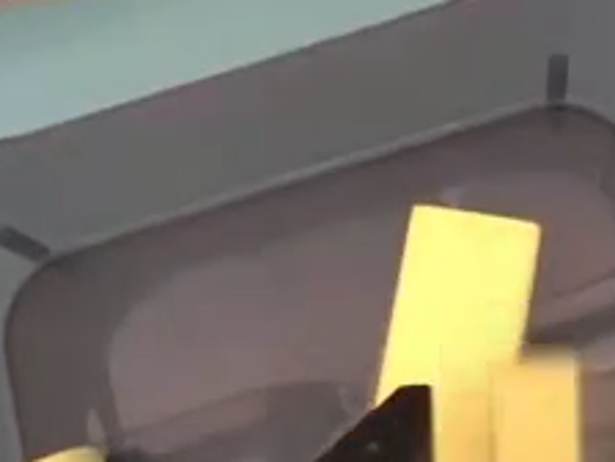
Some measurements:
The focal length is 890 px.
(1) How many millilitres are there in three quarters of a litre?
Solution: Three quarters of a litre is 750 millilitres.
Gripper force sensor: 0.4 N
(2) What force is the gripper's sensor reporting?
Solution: 0.4 N
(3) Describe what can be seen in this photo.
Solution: A close, slightly blurry view looks into a grey container with rounded corners. Bright yellow pieces and a dark, angular shape are near the bottom, and a pale blue-green surface shows at the top left.
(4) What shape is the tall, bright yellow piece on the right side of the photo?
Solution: a long rectangle
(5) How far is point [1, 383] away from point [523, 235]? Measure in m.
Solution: 0.146 meters
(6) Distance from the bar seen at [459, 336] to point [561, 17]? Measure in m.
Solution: 0.075 meters
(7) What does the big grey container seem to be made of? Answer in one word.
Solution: Plastic
